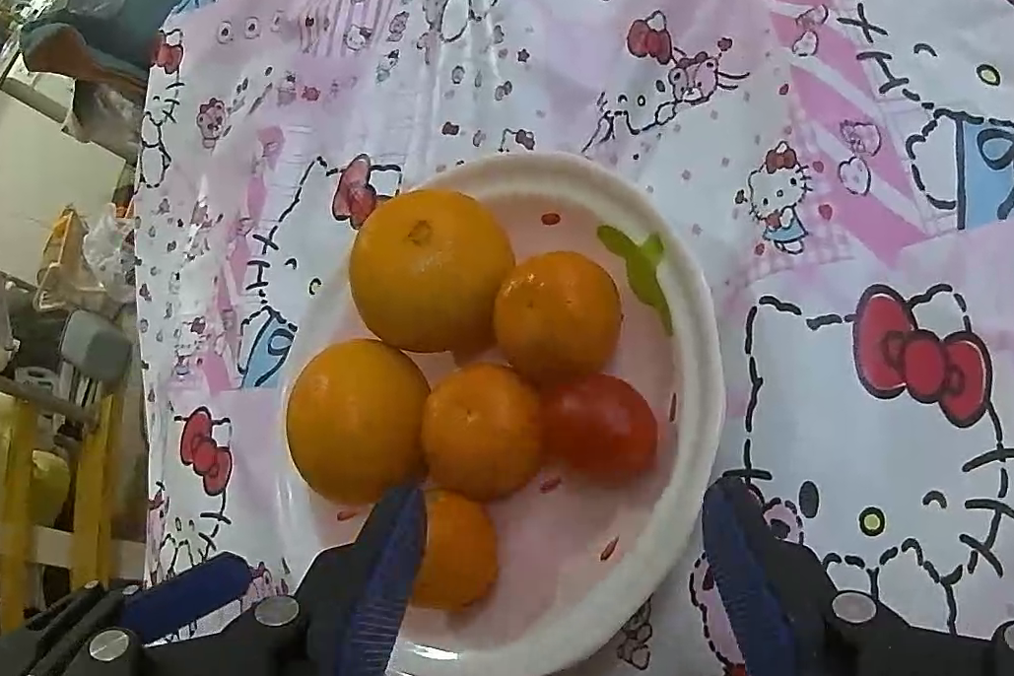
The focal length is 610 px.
Q: Give me the width of the small red tomato @ x=600, y=428, please.
1: 0.012 meters
2: 0.059 meters
3: 0.020 meters
4: 0.035 meters
A: 4
Q: How far from the camera would you say the pink Hello Kitty cloth @ x=968, y=9 is?
1: 0.277 meters
2: 0.092 meters
3: 0.160 meters
4: 0.480 meters
A: 3
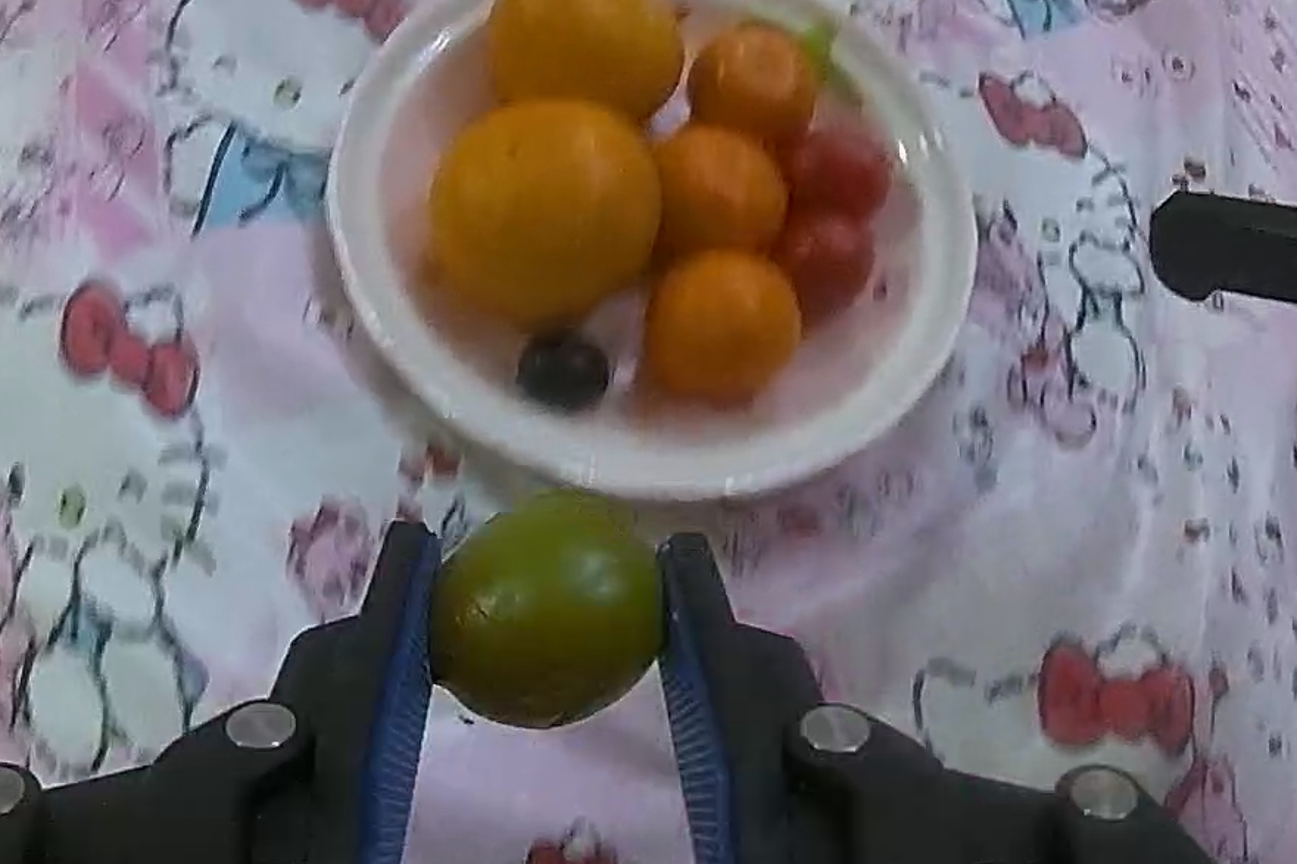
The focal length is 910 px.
Q: Give me the width of the green fruit @ x=549, y=601, please.
1: 0.052 meters
2: 0.030 meters
A: 2
Q: How far from the camera would you say the green fruit @ x=549, y=601 is?
1: 0.029 meters
2: 0.200 meters
3: 0.055 meters
4: 0.105 meters
A: 4
